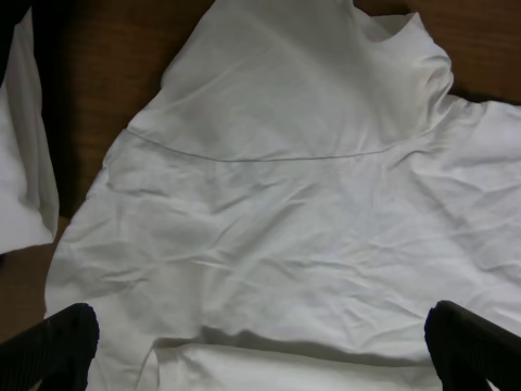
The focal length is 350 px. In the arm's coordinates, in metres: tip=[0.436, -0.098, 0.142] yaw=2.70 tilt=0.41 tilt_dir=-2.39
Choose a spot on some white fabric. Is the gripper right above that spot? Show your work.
White fabric: at (3, 194)
Where the gripper would land: (227, 228)
Gap right in the image: about -0.113 m
Gap up in the image: about 0.028 m
Image right, in the arm's axes = (cos(yaw), sin(yaw)) = (cos(2.70), sin(2.70)) = (-0.904, 0.427)
Image up, in the arm's axes = (-sin(yaw), cos(yaw)) = (-0.427, -0.904)
Move = gap right * image right + gap up * image up = -0.113 * (-0.904, 0.427) + 0.028 * (-0.427, -0.904) = (0.090, -0.074) m
Target = tip + move = (0.436, -0.098) + (0.090, -0.074) = (0.526, -0.172) m
Distance to move = sqrt(0.090^2 + (-0.074)^2) = 0.117 m
Lined up (within 0.02 m)? 0.117 >= 0.02, so no
